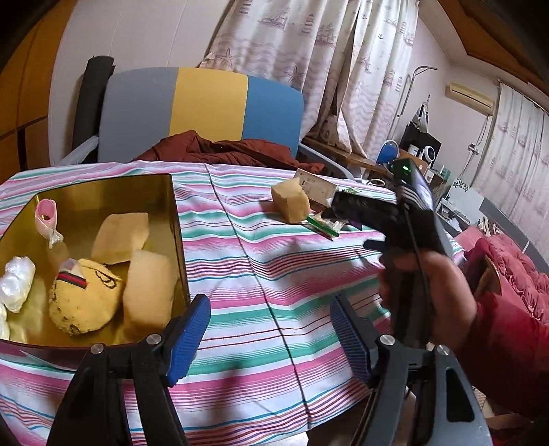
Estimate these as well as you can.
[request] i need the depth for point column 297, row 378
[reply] 15.6 cm.
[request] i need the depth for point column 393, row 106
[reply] 145.5 cm.
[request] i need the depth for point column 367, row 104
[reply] 133.3 cm.
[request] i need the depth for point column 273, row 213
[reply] 37.6 cm.
